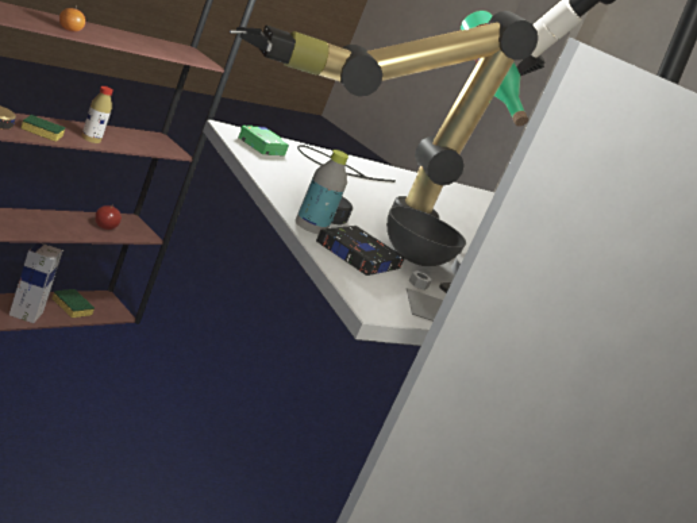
The photo places the bottle seen at 323,193 at a depth of 4.8 ft.
The photo places the box seen at 264,141 at a depth of 5.8 ft.
The photo places the bowl seen at 427,229 at a depth of 5.3 ft.
The photo places the point at 278,362 at a depth of 9.6 ft.
The photo places the point at 523,242 at a depth of 3.5 ft.
The photo places the point at 451,162 at a depth of 5.5 ft.
The additional distance from the camera to the point at 97,362, beyond the point at 623,454, is 3.7 ft.
The estimated depth of the point at 405,210 from the camera is 5.3 ft.
